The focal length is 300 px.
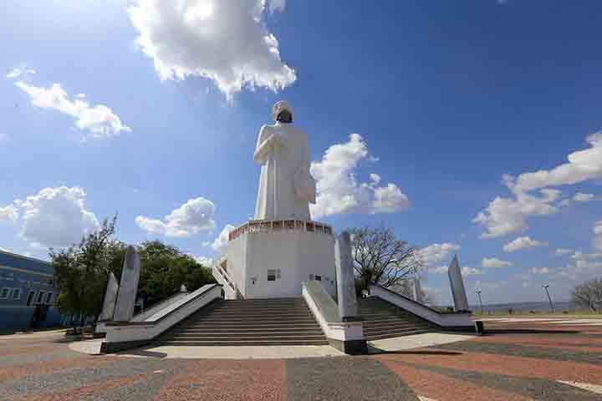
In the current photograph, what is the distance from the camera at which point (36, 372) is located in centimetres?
720

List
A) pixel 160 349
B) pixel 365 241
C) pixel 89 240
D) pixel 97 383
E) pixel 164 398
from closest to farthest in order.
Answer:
pixel 164 398, pixel 97 383, pixel 160 349, pixel 89 240, pixel 365 241

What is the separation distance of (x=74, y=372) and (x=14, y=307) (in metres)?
32.5

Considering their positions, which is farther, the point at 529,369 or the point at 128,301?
the point at 128,301

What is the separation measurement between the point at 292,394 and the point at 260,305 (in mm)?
10841

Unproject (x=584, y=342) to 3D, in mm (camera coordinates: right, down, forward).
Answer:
(9048, 4544, 9477)

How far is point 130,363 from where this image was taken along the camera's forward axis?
322 inches

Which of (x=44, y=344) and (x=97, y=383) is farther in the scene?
(x=44, y=344)

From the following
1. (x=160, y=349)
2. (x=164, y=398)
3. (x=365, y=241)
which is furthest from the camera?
(x=365, y=241)

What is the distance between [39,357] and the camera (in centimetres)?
945

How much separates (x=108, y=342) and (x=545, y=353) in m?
13.7

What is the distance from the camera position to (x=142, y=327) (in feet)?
38.1

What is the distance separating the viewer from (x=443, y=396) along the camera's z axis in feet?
16.2

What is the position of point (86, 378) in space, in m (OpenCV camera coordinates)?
(-4.76, 3.95, 6.60)

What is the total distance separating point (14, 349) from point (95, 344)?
105 inches

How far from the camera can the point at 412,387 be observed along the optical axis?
549 cm

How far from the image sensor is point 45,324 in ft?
111

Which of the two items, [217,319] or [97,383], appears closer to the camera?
[97,383]

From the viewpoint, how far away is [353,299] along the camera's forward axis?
999 centimetres

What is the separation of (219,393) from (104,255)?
65.2ft

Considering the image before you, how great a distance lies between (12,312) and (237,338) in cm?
3148

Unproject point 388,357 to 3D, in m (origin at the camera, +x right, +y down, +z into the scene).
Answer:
(2.52, 4.52, 8.57)

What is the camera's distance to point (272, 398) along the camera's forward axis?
5039 mm
